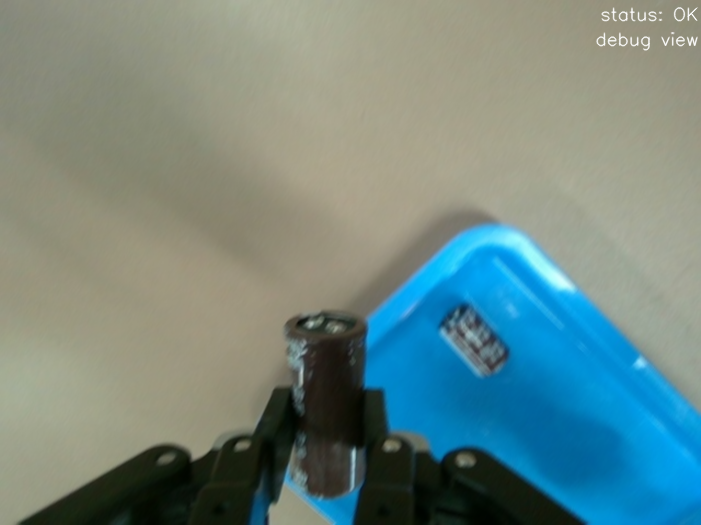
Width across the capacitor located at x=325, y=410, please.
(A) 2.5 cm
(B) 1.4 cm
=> A
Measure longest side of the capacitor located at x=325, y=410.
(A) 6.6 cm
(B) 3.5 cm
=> A
